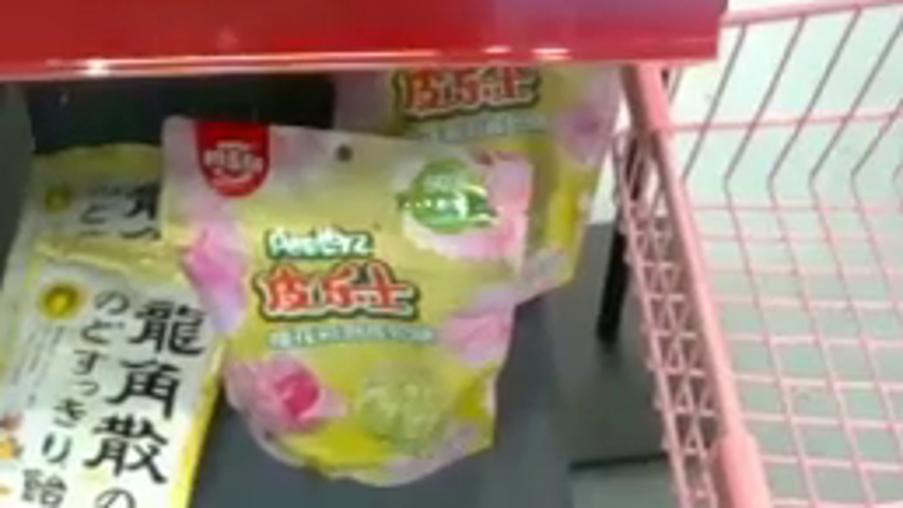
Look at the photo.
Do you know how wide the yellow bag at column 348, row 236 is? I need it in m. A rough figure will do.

0.15 meters

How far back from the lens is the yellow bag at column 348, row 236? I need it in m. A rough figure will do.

0.54 meters

